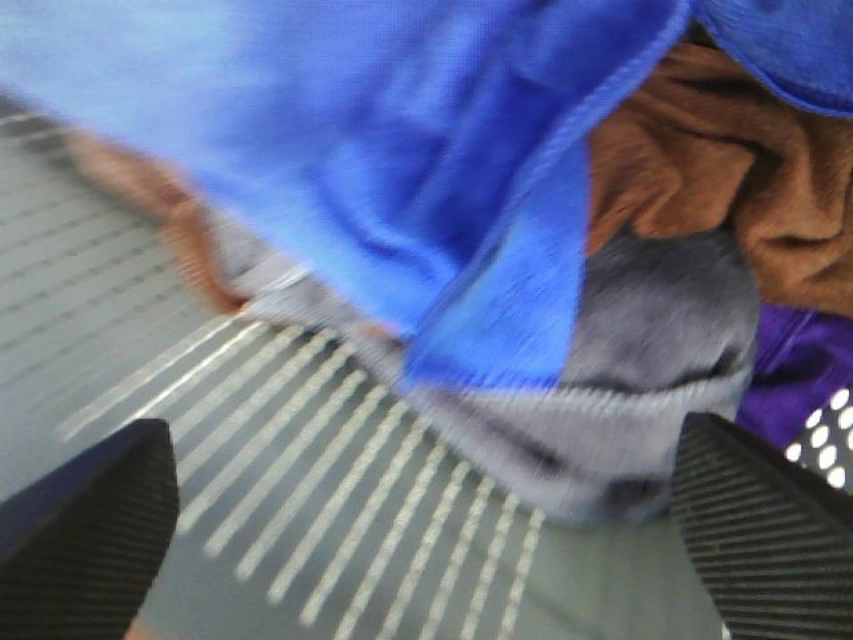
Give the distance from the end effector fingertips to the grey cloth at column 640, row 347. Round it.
10 cm
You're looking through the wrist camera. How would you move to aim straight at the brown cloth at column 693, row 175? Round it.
right: 8 cm, up: 4 cm
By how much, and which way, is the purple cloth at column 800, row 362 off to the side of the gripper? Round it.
right: 13 cm
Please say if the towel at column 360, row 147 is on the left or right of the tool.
left
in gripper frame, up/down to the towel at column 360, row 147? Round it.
up: 4 cm
